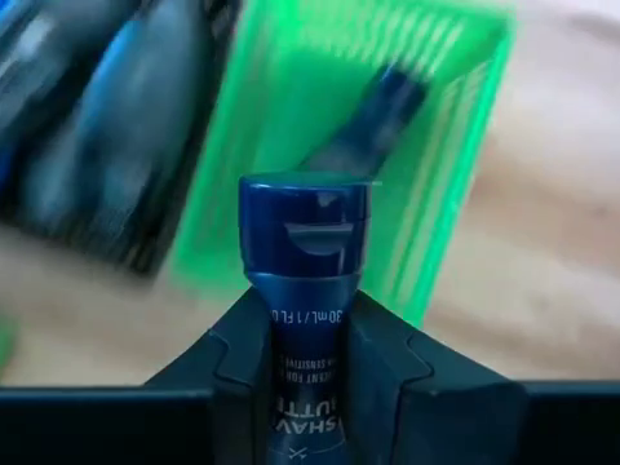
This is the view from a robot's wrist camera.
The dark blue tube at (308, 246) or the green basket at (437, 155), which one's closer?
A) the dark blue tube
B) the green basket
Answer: A
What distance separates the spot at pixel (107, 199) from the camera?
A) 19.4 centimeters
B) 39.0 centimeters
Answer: A
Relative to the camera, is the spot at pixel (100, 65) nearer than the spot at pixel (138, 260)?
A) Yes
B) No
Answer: A
